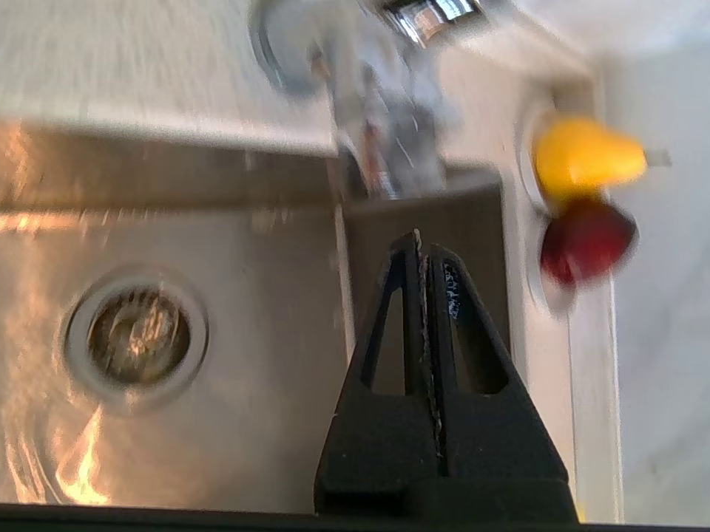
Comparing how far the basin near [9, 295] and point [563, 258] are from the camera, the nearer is the basin near [9, 295].
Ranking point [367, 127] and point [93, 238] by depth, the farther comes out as point [93, 238].
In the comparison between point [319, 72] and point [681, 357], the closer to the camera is point [319, 72].
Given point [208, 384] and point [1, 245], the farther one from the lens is point [208, 384].
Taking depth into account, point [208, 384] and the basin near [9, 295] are 17.5 centimeters apart.
